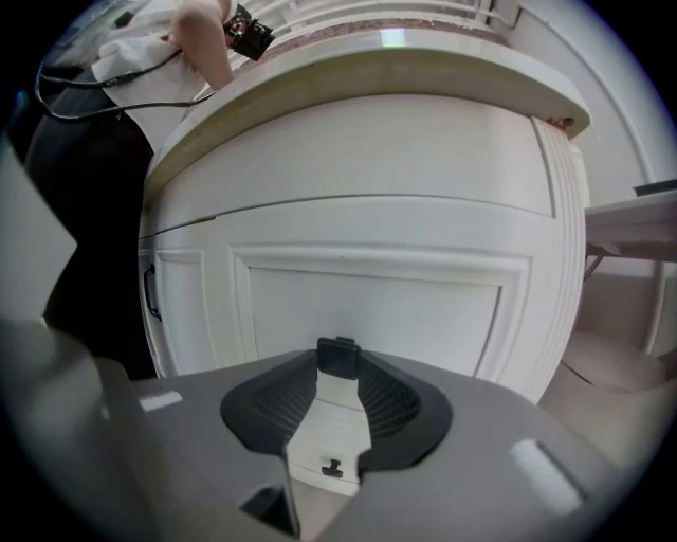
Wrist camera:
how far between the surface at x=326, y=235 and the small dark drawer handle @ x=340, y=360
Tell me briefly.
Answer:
Roughly 90 mm in a straight line.
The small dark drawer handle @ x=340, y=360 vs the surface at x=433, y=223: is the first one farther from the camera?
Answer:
Yes.
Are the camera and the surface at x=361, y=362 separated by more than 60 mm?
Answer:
Yes.
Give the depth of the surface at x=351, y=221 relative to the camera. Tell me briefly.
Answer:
Close to 96 mm.
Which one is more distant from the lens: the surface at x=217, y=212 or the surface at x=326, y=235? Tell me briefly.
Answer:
The surface at x=217, y=212 lies farther out.
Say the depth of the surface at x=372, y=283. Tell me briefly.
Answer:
Looks like 97 mm.
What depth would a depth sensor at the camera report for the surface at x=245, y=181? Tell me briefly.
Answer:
Estimated at 118 mm.
